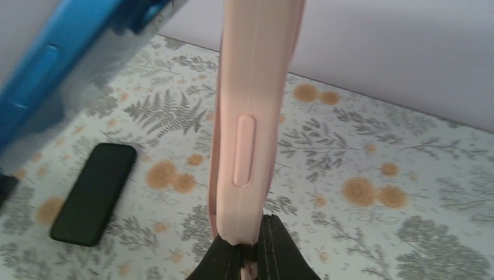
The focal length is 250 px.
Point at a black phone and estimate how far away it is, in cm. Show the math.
Location: (79, 224)
Opposite edges: (71, 243), (115, 143)
Size in pixels = sqrt((115 - 71)^2 + (243 - 143)^2) = 109 px
Actual size ≈ 15.1 cm
Distance from the camera = focal length * actual size / size in pixels = 250 * 15.1 / 109 = 34.6 cm
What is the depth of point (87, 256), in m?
0.328
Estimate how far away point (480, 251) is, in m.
0.276
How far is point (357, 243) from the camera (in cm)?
29.6
